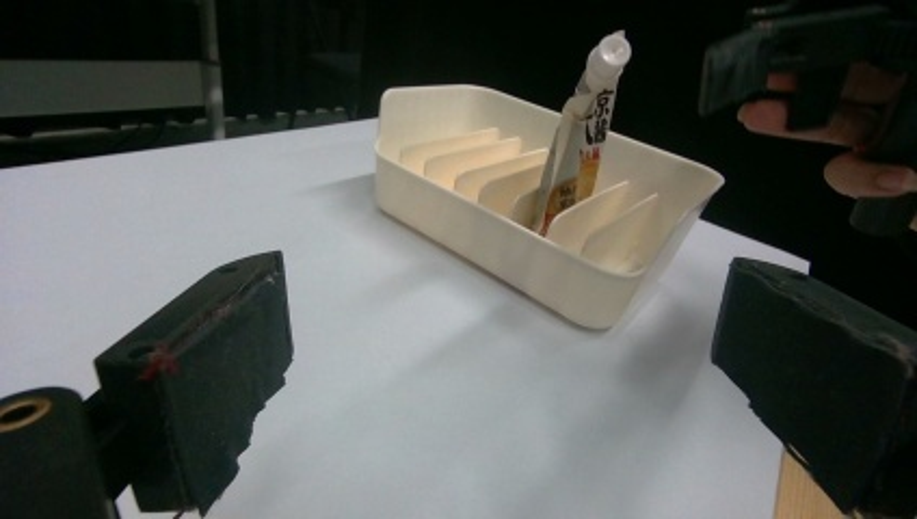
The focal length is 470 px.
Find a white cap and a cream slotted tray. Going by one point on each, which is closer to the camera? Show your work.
White cap: pixel (608, 57), depth: about 25.3 cm
Cream slotted tray: pixel (463, 143), depth: about 39.3 cm
Depths: 25.3 < 39.3
Closer: white cap
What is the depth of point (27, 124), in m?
1.639
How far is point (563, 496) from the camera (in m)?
0.199
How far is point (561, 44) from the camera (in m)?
1.076
